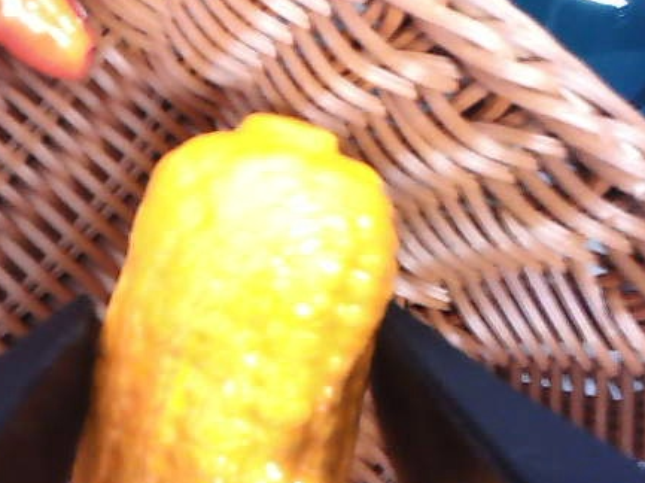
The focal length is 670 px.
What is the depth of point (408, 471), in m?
0.10
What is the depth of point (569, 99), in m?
0.10
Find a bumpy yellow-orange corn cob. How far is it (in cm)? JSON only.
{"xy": [242, 312], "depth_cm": 9.6}
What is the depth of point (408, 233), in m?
0.14
